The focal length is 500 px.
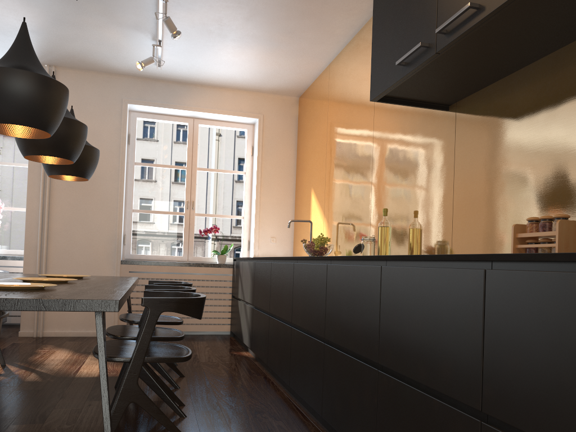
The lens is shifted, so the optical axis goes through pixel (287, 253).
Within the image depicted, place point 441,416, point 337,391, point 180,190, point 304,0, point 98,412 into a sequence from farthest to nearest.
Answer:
1. point 180,190
2. point 304,0
3. point 98,412
4. point 337,391
5. point 441,416

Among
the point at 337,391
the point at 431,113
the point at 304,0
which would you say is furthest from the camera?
the point at 304,0

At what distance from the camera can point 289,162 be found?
19.0 feet

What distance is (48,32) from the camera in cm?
436

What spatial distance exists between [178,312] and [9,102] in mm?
1169

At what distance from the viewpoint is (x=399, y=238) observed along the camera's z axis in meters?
3.28

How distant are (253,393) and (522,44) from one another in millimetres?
2415

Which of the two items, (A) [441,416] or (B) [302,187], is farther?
(B) [302,187]

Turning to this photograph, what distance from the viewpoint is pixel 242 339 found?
15.7ft

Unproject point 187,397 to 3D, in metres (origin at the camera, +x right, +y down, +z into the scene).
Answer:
(-0.62, 0.88, 3.04)

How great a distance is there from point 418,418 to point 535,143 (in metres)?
1.30

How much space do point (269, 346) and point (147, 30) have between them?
9.38 feet

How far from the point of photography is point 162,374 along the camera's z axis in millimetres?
3241

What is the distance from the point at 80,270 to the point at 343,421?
12.7 feet

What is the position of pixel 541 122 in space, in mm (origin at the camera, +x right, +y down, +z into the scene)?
(1073, -554, 2102)

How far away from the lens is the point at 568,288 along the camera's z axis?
3.47 ft

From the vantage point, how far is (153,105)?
5392 millimetres

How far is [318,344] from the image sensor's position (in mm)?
2628

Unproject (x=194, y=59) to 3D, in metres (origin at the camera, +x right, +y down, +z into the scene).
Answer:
(-0.90, -1.88, 4.82)

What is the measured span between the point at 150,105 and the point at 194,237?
50.5 meters

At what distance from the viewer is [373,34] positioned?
8.75 feet

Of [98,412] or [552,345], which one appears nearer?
[552,345]

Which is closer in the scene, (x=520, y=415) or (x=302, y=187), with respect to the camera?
(x=520, y=415)
